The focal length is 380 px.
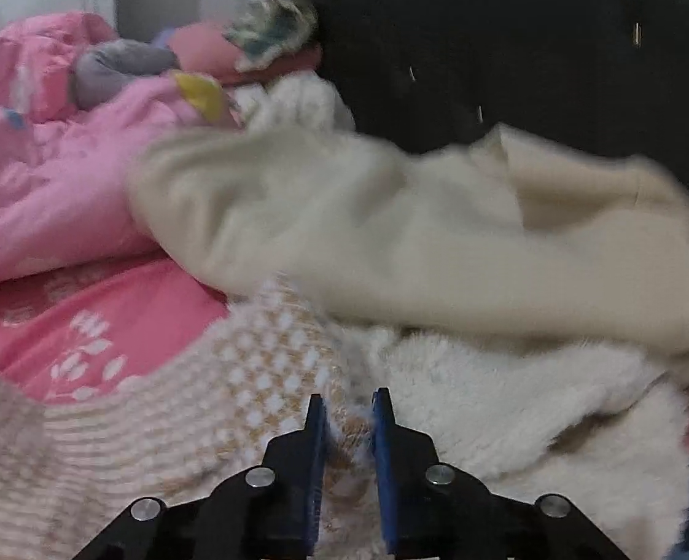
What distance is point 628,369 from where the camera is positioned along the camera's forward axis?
0.445 ft

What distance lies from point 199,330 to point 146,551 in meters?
0.24

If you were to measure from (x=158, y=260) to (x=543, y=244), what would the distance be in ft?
1.02

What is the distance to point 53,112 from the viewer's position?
35.2 centimetres

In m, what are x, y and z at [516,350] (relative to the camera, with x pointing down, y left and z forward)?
(0.034, -0.087, 0.176)

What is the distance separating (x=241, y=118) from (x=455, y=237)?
32.8 centimetres

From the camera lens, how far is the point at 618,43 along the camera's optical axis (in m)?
0.22

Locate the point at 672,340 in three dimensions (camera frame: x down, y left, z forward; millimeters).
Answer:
(25, -160, 132)

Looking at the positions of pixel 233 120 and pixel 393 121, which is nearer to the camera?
pixel 233 120

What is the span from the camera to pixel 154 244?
12.59 inches

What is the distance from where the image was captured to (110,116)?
0.35 m

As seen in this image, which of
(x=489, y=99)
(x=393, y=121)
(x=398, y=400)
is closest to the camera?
(x=398, y=400)

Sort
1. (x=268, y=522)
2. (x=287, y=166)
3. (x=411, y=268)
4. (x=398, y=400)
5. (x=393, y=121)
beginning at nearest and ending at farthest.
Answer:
(x=268, y=522) → (x=398, y=400) → (x=411, y=268) → (x=287, y=166) → (x=393, y=121)

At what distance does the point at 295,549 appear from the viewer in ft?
0.20

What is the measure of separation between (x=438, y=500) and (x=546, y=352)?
129mm

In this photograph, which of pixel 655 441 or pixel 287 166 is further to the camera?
pixel 287 166

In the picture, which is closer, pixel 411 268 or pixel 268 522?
pixel 268 522

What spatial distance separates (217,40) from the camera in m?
0.70

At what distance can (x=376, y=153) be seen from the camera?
1.129 feet

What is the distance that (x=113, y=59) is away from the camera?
1.344ft

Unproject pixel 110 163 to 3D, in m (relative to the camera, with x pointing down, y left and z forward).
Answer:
(-0.114, 0.217, 0.294)

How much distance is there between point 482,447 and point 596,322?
81mm

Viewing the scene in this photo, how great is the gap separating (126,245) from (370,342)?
242 millimetres
